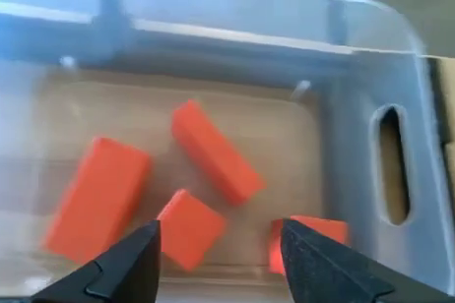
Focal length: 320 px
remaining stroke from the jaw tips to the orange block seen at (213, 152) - 7cm
